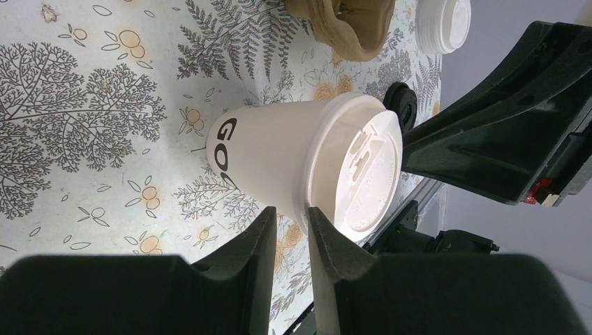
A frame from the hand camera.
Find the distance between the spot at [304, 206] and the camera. I'd say 0.152 m.
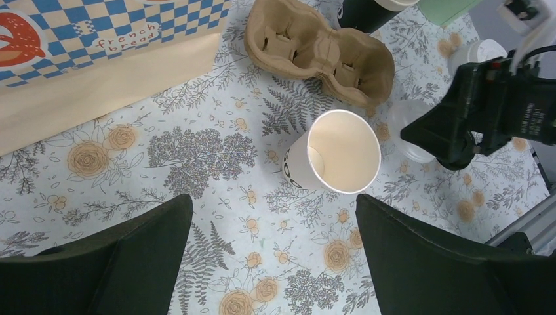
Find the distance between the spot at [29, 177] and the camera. I'd say 0.288 m.
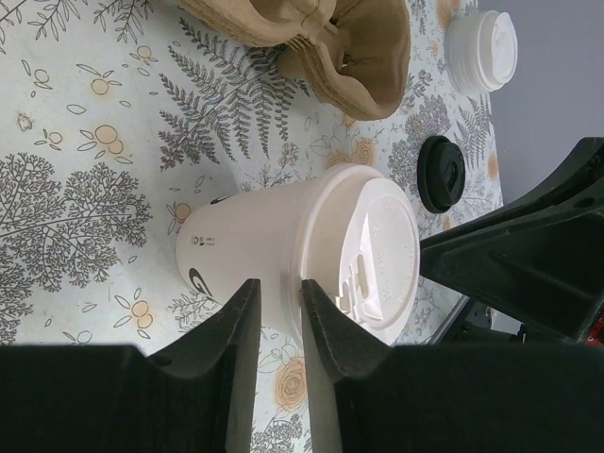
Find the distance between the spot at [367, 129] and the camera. I'd say 0.376 m.
